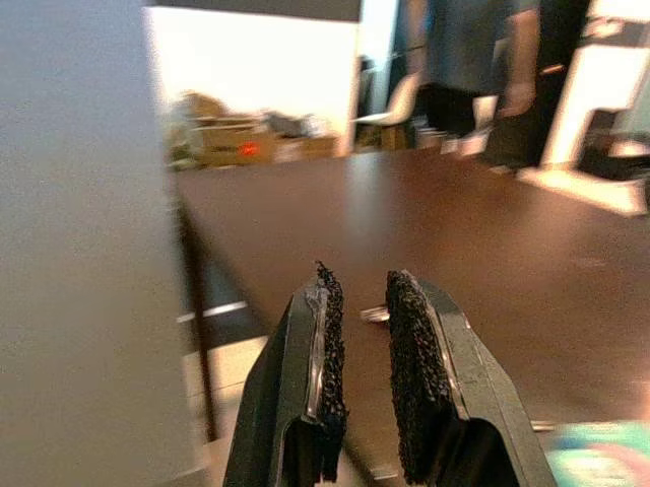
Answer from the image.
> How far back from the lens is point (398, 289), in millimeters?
~99 millimeters
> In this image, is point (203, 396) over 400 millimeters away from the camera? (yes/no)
yes
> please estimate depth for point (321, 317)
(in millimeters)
~85 millimeters
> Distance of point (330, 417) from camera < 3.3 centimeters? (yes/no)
no
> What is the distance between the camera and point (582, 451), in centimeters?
~25.5 centimeters
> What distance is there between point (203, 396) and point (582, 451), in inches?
~32.2 inches
